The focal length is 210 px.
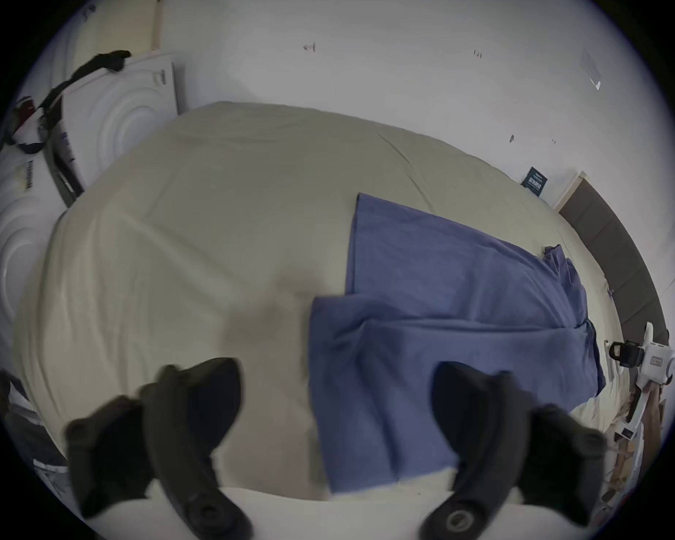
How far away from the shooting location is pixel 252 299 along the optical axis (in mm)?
177

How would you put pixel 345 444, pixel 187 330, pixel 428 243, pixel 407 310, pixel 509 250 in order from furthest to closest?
pixel 509 250 > pixel 428 243 > pixel 407 310 > pixel 187 330 > pixel 345 444

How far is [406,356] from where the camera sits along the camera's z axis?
0.17m

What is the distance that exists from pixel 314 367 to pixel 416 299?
0.12m

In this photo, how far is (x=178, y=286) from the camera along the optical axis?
167 mm

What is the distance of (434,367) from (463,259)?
0.540 ft

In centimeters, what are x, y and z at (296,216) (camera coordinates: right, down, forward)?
(-5.1, -6.6, 24.5)

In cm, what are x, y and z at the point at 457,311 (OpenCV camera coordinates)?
(13.5, 4.7, 20.6)

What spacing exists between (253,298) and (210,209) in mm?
146

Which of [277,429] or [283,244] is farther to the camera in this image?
[283,244]

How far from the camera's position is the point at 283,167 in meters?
0.31

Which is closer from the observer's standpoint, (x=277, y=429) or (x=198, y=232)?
(x=277, y=429)

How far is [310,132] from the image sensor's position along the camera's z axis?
1.397ft

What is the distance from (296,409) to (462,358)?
166mm

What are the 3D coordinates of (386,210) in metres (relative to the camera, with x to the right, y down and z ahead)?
(0.068, -0.083, 0.274)

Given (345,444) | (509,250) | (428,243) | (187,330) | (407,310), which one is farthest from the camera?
(509,250)

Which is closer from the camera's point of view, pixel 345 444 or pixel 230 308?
pixel 345 444

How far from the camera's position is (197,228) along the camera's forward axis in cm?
20.9

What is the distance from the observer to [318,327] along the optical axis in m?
0.17

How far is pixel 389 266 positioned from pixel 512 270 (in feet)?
0.81

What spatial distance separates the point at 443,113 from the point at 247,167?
846 mm

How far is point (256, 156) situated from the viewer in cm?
31.9

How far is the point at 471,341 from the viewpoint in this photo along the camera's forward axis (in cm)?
18.7
